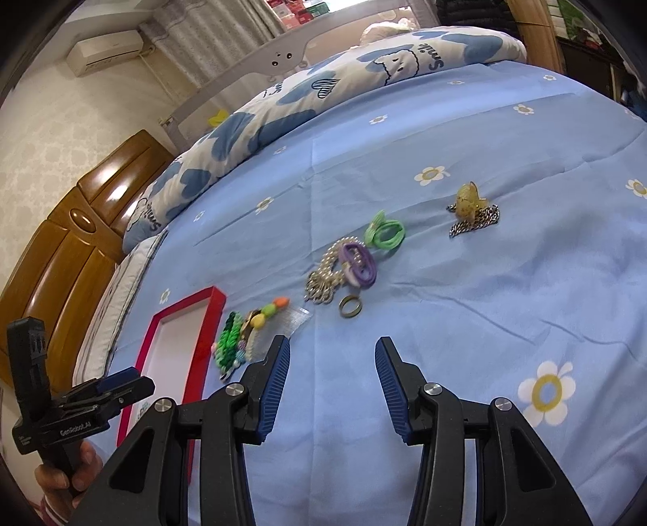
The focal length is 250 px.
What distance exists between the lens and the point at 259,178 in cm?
61.9

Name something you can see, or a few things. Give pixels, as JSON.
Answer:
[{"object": "chain", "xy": [475, 223]}, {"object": "purple band", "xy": [359, 263]}, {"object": "green hair tie", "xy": [384, 232]}, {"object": "ring", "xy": [349, 306]}, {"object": "wooden headboard", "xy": [60, 251]}]

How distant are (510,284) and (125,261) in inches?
45.34

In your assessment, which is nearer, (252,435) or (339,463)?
(252,435)

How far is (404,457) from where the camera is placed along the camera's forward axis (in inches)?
5.16

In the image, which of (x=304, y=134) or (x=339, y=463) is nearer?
(x=339, y=463)

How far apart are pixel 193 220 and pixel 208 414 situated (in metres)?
0.794

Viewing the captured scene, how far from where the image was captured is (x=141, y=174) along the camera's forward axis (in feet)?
3.773

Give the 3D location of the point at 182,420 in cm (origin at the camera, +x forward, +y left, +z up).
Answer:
(6.3, 5.0, -4.8)

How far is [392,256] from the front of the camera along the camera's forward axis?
25.6cm

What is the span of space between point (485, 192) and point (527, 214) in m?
0.063

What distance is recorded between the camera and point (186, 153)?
903mm

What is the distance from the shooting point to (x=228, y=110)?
4.165 feet

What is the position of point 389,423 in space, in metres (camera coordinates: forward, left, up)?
(0.155, -0.043, -0.105)

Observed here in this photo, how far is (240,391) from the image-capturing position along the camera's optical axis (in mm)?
76

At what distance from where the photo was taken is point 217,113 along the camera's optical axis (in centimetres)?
127.8

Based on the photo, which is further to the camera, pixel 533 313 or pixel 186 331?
pixel 186 331

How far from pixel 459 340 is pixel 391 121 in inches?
19.75
